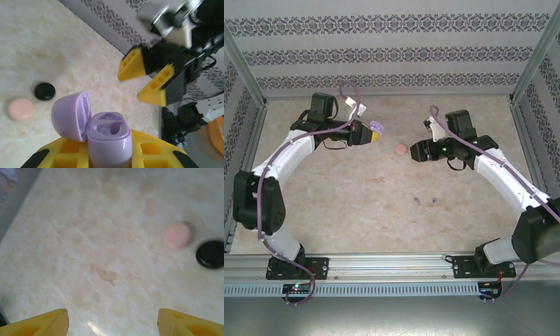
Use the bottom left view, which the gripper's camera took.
- the round black case at (214, 254) lateral offset from jaws: right: 15.7 cm
- end effector to the round black case at (214, 254) axial: 13.8 cm
